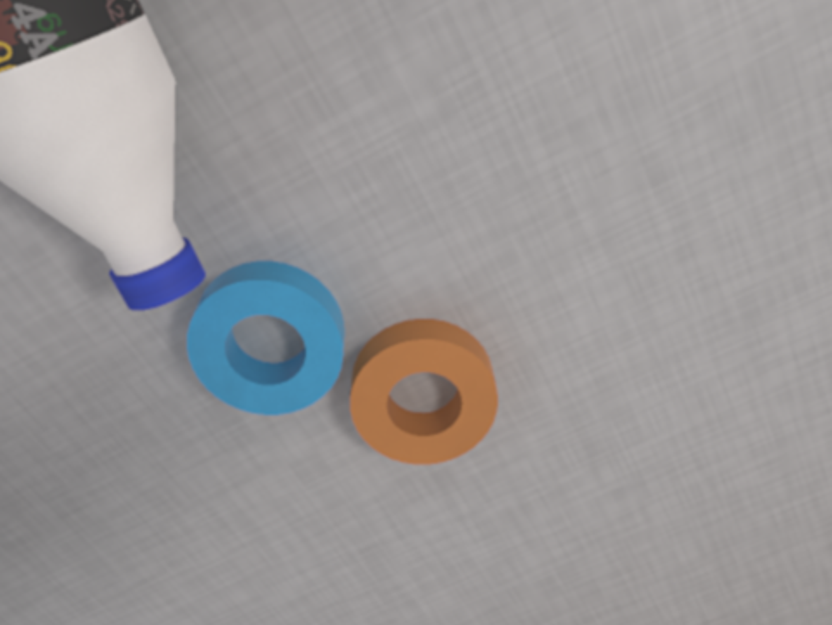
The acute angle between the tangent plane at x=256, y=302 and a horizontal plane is 0°.
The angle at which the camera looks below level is 64°.
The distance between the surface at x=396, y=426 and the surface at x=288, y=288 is 7.7 centimeters.
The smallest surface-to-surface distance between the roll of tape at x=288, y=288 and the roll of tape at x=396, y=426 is 0.7 centimeters.
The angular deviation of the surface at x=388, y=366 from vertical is 90°.
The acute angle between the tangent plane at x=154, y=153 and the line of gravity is 24°.
